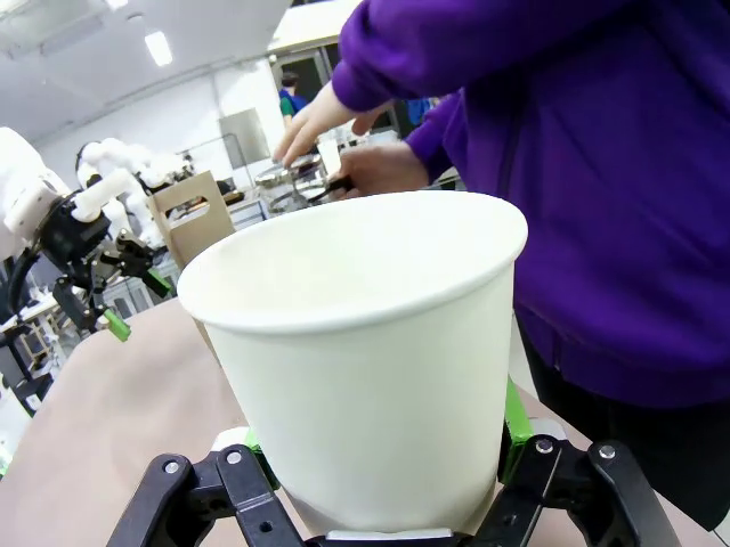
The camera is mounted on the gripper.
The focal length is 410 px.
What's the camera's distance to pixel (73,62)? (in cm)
Roughly 274.2 centimeters

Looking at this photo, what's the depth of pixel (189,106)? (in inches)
Roughly 213.6 inches

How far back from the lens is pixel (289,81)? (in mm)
Roughly 4017 millimeters

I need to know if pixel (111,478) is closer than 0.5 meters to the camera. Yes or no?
Yes

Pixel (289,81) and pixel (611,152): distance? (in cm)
Roughly 442.3 centimeters

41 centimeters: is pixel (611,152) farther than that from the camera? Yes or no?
No

